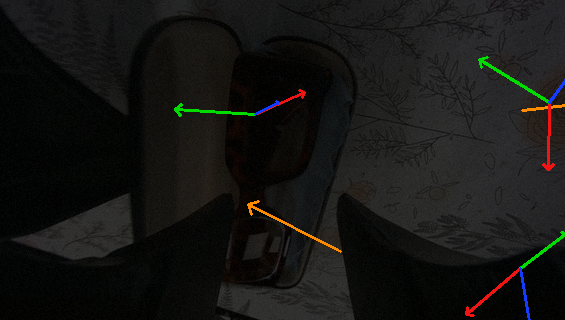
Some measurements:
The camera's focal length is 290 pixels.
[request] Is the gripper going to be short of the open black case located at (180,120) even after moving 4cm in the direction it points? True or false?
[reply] false
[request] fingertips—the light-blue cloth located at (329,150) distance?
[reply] 3.4cm
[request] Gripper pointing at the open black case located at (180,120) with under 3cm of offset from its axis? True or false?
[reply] false
